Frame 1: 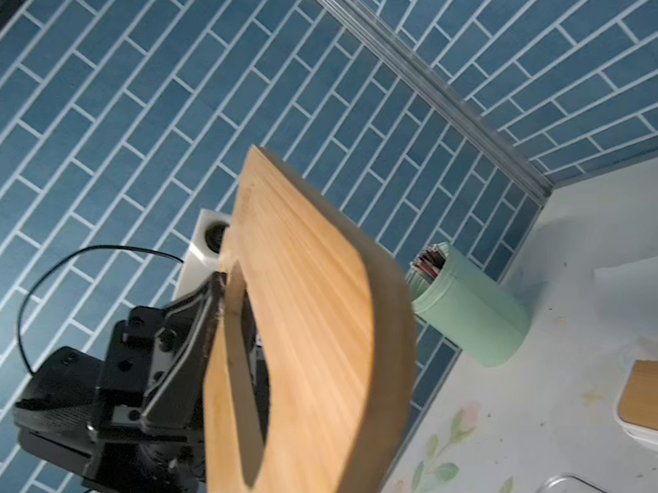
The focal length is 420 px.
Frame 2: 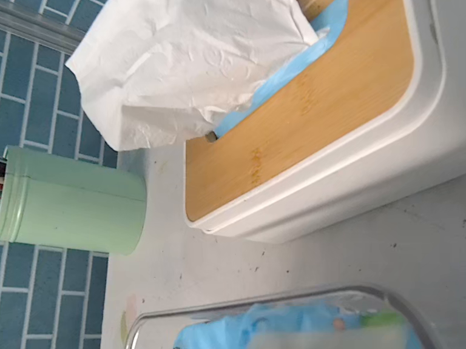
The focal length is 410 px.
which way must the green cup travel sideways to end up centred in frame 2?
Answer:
right
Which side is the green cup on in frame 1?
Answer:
right
